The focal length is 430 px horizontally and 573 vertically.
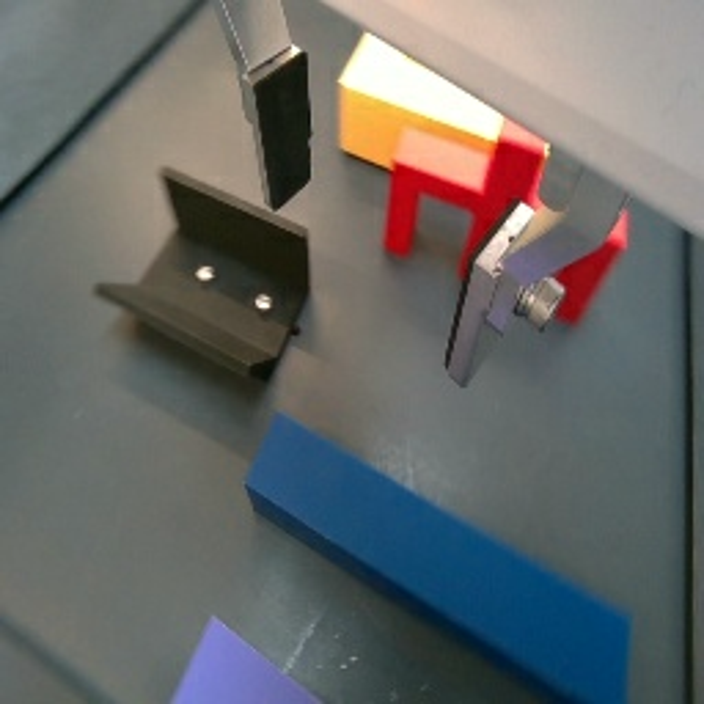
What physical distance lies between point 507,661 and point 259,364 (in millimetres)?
185

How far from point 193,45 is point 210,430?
1.161 feet

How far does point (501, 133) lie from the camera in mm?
261

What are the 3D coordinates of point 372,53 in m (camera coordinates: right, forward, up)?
(0.025, 0.377, 0.197)

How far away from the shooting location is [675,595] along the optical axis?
25.0cm

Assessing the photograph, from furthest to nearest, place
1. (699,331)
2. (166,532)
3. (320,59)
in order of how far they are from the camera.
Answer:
(320,59), (699,331), (166,532)

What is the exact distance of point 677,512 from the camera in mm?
270

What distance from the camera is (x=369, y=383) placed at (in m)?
0.302

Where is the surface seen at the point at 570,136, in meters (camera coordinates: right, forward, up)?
(0.033, 0.063, 0.024)

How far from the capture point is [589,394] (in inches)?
11.91

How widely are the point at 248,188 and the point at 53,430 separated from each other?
0.207 m

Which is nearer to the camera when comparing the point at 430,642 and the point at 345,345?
the point at 430,642

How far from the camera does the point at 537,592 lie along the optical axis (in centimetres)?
21.4

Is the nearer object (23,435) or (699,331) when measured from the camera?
(23,435)

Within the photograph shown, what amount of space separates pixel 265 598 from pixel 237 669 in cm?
7.5

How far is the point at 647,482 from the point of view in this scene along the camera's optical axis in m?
0.277

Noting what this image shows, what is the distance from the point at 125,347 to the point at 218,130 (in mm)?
190

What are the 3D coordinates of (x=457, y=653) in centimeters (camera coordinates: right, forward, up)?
(6.3, 23.5, -12.5)

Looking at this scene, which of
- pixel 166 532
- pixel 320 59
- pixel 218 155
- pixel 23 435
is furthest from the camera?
pixel 320 59

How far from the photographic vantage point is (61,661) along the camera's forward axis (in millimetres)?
228

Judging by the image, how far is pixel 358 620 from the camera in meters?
0.240

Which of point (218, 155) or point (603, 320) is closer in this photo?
point (603, 320)

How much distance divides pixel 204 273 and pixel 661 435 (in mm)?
336
